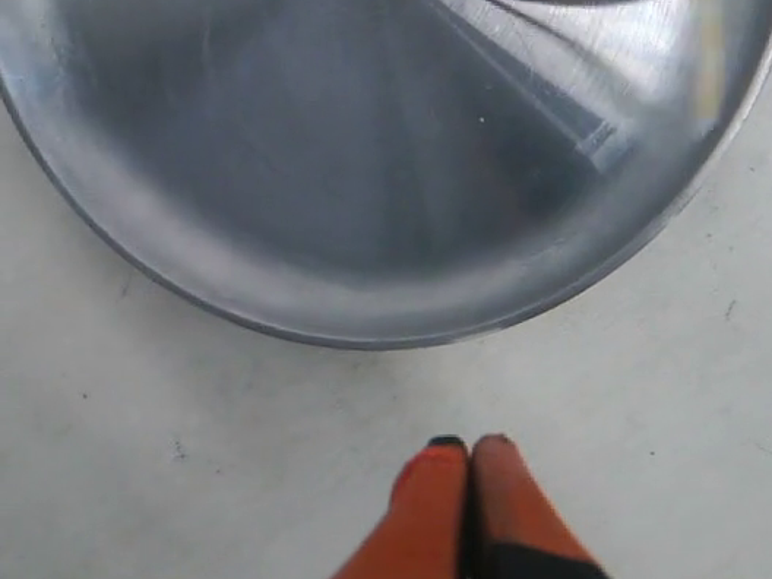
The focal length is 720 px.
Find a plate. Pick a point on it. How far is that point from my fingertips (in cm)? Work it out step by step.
Where the fingertips would meet: pixel (475, 489), depth ≈ 12.0 cm
Plate: pixel (367, 291), depth ≈ 25.5 cm
Forward = object depth - fingertip depth = 25.5 - 12.0 = 13.5 cm
Right of the fingertips ≈ -3.6 cm
Down from the fingertips ≈ -3.4 cm
Straight-line distance = √(forward² + right² + down²) = √(13.5² + (-3.6)² + (-3.4)²) = 14.4 cm
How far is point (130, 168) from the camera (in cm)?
24.9
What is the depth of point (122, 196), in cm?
24.9
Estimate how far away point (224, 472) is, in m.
0.280
